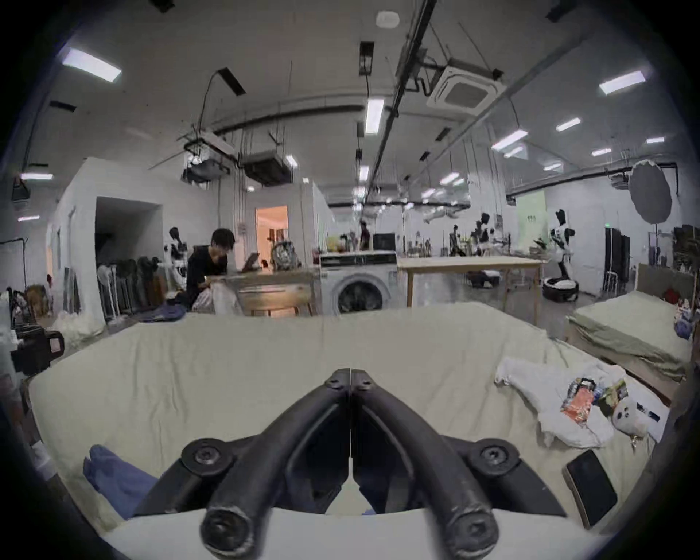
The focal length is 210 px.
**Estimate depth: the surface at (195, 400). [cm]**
around 35.6 cm

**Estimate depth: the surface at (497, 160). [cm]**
around 496.4 cm

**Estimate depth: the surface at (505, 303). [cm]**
around 229.3 cm

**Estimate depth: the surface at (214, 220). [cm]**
around 540.4 cm

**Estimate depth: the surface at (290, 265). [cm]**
around 173.7 cm

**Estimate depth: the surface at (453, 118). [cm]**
around 493.8 cm

